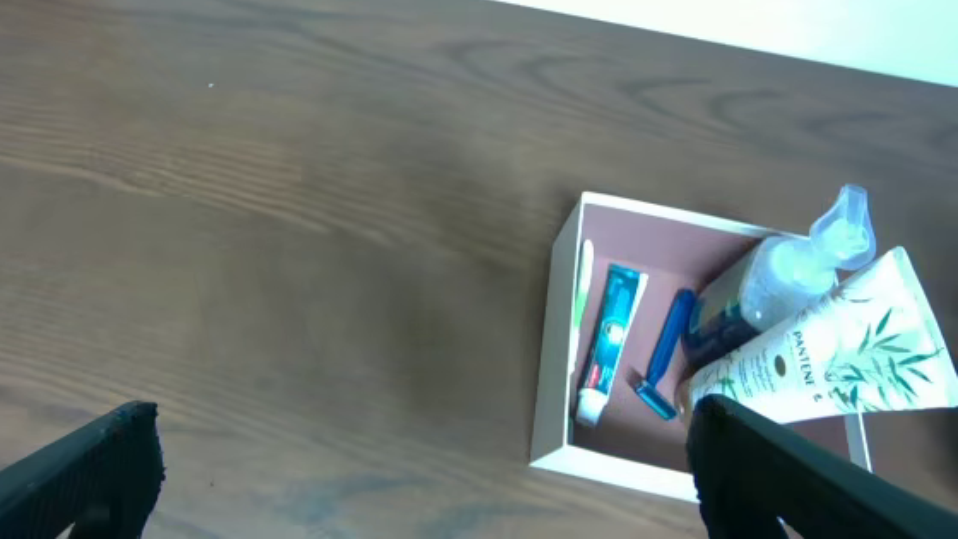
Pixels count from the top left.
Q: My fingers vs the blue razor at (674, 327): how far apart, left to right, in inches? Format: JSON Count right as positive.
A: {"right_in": 8.5}
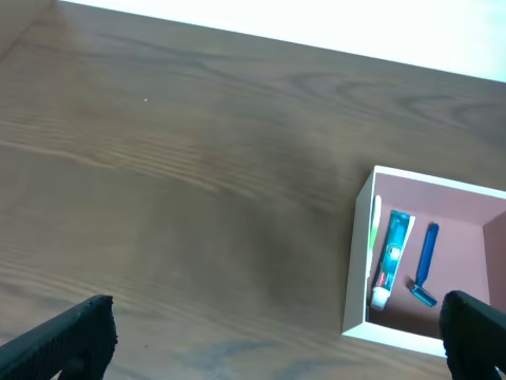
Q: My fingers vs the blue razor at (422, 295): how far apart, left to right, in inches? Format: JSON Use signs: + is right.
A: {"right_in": 7.5}
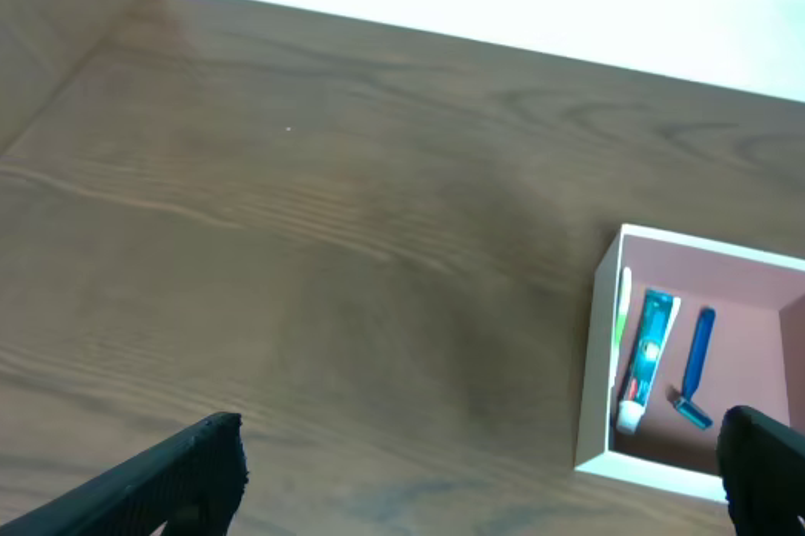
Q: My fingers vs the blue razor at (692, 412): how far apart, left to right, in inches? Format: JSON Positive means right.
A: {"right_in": 7.5}
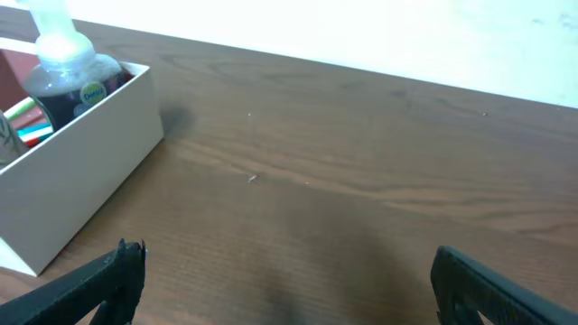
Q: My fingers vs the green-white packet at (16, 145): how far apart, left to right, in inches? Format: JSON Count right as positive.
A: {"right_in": -8.9}
